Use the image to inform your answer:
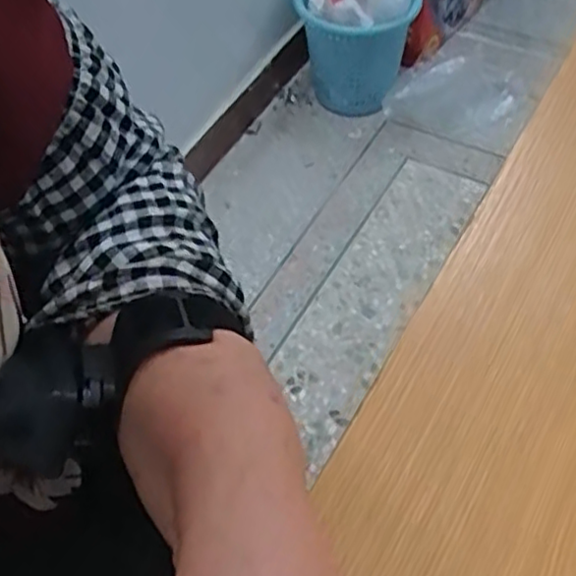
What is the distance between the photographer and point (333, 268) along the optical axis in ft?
4.512

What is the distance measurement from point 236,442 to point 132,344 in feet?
0.260

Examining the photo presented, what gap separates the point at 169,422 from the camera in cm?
23.5

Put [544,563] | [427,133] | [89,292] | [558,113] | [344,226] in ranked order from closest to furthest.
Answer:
1. [544,563]
2. [89,292]
3. [558,113]
4. [344,226]
5. [427,133]

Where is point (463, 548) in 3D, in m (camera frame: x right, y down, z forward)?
(0.065, 0.097, 0.258)

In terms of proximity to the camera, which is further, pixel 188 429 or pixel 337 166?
pixel 337 166

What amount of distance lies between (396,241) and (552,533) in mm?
1150

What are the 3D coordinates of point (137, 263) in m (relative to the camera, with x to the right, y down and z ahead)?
(-0.064, -0.010, 0.296)

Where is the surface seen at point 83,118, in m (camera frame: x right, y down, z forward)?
(-0.090, -0.074, 0.306)

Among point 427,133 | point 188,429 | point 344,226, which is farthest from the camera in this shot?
point 427,133

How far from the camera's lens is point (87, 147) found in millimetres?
312

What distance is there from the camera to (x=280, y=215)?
1.537 metres

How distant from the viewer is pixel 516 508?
0.266 meters

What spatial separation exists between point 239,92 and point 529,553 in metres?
1.501

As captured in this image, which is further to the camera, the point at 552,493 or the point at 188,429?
the point at 552,493

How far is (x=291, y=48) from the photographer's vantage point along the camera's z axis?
62.29 inches

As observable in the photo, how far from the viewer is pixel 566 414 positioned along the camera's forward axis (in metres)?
0.287

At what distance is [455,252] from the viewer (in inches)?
13.36

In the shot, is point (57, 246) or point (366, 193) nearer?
point (57, 246)

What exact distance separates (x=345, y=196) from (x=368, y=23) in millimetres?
366

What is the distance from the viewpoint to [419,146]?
1.732m

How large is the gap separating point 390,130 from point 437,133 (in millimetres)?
133

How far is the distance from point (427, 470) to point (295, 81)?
5.207ft
